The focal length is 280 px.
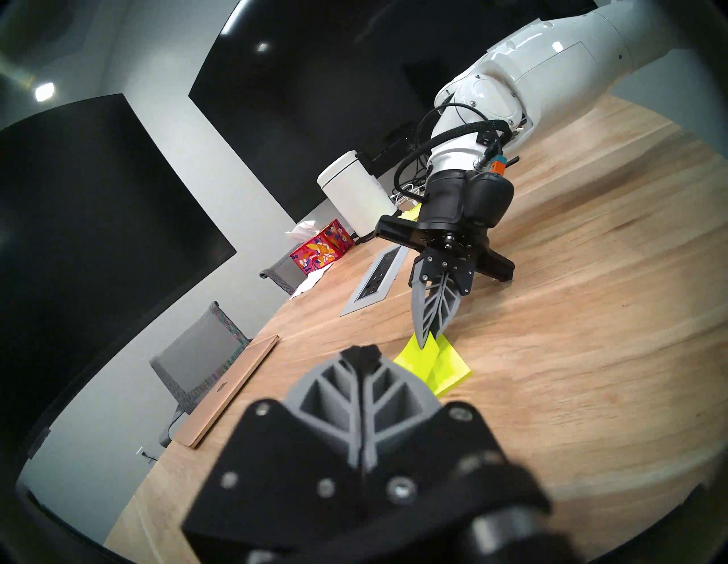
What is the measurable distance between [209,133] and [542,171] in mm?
2650

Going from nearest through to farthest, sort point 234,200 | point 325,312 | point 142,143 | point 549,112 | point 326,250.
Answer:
point 549,112
point 142,143
point 325,312
point 326,250
point 234,200

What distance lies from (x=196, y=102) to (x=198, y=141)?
98.1 cm

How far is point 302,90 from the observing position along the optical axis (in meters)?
1.130

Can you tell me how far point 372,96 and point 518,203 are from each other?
0.910 m

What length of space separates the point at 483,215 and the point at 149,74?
2715 mm

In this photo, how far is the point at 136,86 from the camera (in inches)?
65.68

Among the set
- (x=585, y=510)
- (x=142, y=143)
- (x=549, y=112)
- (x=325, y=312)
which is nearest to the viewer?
(x=585, y=510)

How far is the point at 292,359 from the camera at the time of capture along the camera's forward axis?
1.701 ft

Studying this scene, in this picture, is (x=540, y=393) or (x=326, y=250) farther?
(x=326, y=250)

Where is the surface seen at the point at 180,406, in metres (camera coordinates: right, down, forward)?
(-0.867, 0.602, 1.198)

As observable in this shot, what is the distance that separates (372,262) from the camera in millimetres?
688

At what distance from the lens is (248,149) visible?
1.422m

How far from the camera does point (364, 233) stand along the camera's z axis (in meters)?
0.954

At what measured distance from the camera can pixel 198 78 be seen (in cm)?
124.7

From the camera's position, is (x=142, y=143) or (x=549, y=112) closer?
(x=549, y=112)

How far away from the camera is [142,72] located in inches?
64.51

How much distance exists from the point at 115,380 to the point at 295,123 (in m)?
2.231

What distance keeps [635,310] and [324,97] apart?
1.304 meters

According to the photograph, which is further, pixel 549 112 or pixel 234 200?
pixel 234 200

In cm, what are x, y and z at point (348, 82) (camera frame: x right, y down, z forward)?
(-5.7, -80.3, 104.6)

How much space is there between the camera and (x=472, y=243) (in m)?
0.259

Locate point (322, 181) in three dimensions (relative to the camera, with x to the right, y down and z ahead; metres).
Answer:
(-0.132, -0.329, 0.904)
